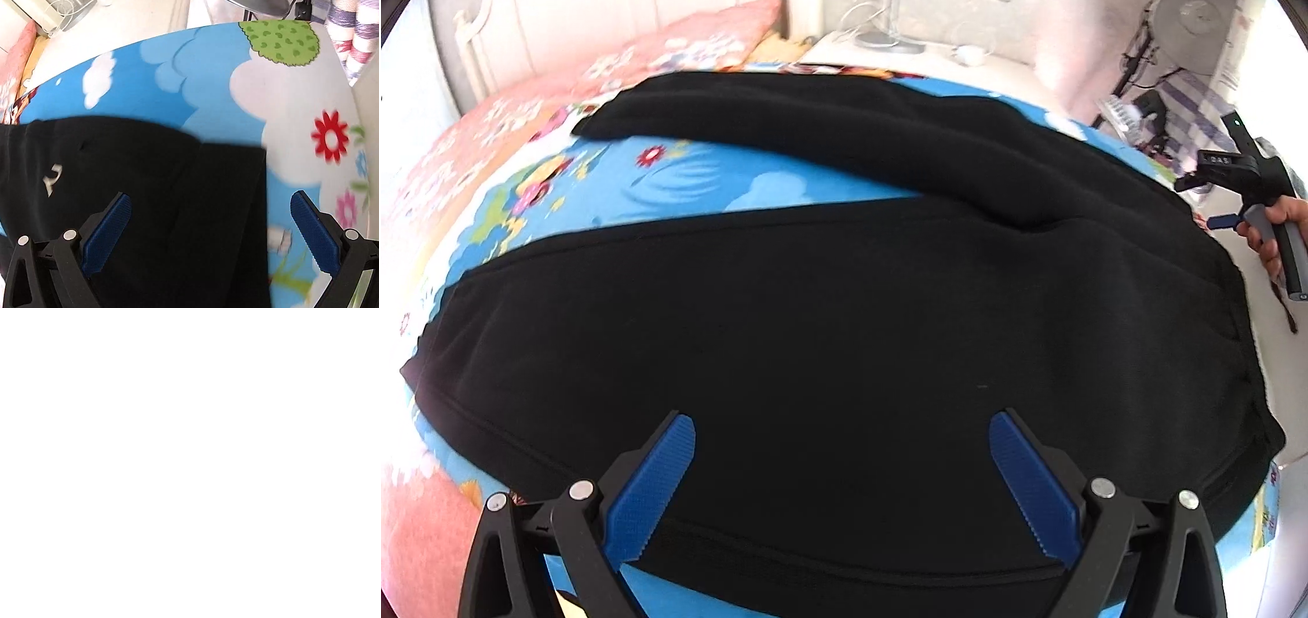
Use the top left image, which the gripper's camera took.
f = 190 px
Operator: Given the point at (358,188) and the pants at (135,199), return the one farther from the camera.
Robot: The pants at (135,199)
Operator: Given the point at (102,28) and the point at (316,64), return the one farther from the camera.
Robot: The point at (102,28)
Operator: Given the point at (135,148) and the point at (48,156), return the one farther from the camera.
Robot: The point at (48,156)
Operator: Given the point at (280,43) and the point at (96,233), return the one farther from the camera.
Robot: The point at (280,43)
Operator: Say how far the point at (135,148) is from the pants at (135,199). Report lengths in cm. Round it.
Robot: 4 cm
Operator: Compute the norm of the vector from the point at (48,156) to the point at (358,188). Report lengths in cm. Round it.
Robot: 32 cm
